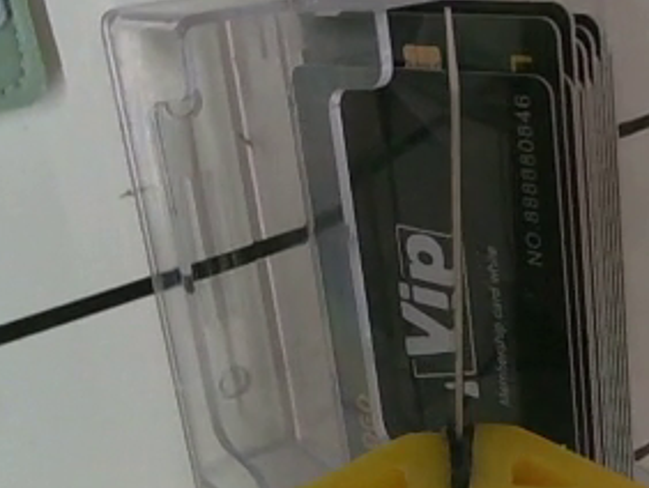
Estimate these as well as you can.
Which is closer: the point at (256,433), the point at (495,390)?
Answer: The point at (495,390)
Which is closer: the point at (500,390), the point at (640,86)?
Answer: The point at (500,390)
Which is closer: the point at (401,415), the point at (293,344)?
Answer: The point at (401,415)
Looking at this photo, what's the depth of the point at (362,403)?
Answer: About 177 mm
How distant is the point at (500,390) from the point at (640,86)?
Answer: About 116 mm
